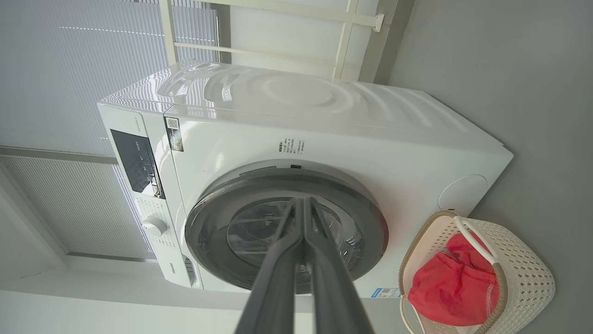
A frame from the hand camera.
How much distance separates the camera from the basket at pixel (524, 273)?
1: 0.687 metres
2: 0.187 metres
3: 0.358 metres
3
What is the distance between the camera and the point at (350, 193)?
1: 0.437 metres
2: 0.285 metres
1
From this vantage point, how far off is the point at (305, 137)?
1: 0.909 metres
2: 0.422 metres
2
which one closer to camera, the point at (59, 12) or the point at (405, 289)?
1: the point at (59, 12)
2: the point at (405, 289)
2
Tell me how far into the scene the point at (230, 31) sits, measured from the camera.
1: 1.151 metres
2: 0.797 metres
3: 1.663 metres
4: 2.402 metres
1
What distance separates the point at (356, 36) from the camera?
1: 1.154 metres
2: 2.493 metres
1
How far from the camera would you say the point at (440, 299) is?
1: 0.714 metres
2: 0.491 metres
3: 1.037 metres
2
